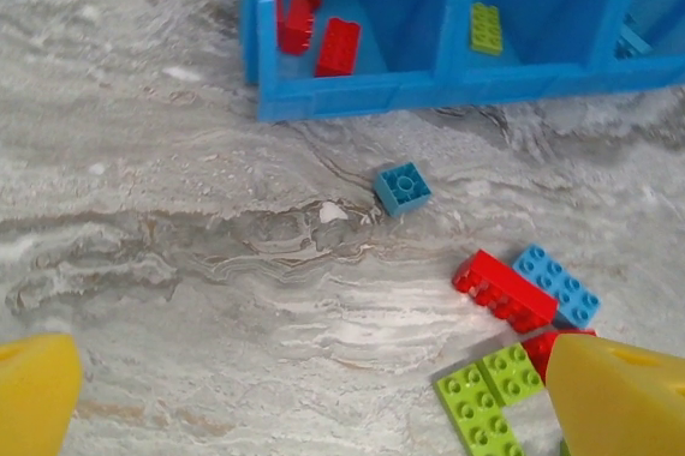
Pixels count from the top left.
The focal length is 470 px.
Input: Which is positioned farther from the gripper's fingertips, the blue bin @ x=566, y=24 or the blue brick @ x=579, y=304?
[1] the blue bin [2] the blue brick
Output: [1]
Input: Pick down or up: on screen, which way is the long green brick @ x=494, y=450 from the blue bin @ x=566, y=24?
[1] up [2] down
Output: [2]
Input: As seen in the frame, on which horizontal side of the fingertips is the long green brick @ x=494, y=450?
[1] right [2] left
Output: [1]
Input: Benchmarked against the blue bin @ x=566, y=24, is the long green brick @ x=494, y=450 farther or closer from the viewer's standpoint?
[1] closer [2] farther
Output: [1]
